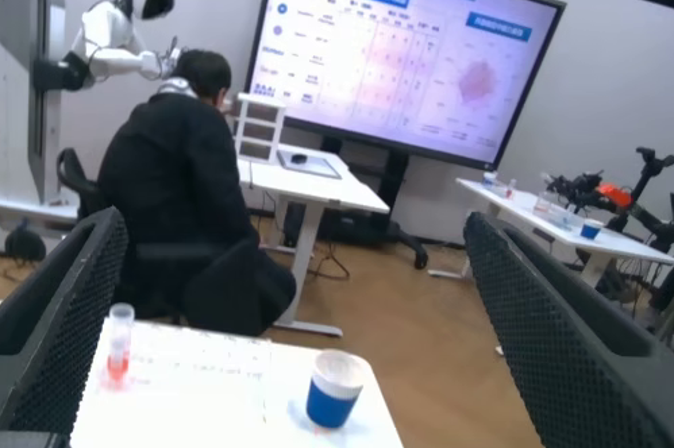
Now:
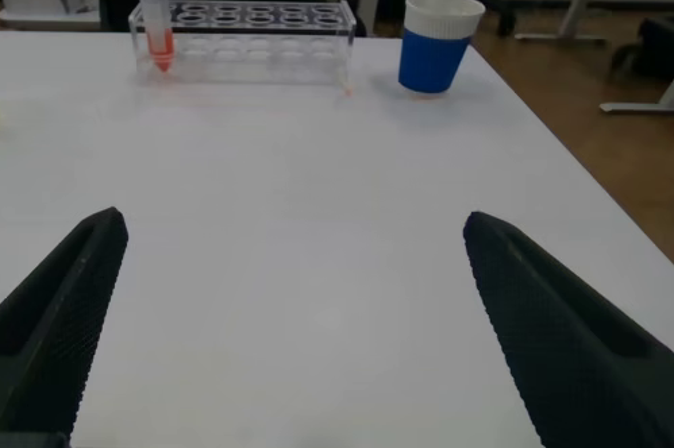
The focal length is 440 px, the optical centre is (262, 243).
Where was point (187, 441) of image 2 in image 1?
out of view
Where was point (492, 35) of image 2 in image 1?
[410, 266]
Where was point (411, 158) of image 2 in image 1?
out of view
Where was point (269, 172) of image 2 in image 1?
out of view
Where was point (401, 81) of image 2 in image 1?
[308, 414]
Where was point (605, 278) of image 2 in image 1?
out of view
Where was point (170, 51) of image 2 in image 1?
[125, 370]
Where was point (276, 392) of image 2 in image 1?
out of view
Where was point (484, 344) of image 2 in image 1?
out of view
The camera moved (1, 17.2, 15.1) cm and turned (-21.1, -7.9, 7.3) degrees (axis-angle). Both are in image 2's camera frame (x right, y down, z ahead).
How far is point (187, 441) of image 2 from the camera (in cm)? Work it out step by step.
In image 1: out of view, so can't triangulate
Depth by eye ≈ 22.0 cm
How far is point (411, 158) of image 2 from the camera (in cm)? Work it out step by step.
In image 1: out of view, so can't triangulate
Depth by eye ≈ 40.3 cm
